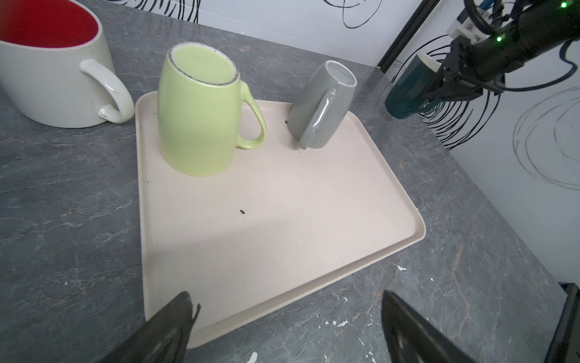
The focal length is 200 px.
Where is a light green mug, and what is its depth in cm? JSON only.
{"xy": [202, 95], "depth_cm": 16.7}
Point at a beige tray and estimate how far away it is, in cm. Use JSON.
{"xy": [331, 214], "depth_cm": 28.2}
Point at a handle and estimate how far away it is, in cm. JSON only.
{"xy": [91, 67], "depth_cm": 17.4}
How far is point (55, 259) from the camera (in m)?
0.156
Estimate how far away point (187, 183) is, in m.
0.225
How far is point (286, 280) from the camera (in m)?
0.214
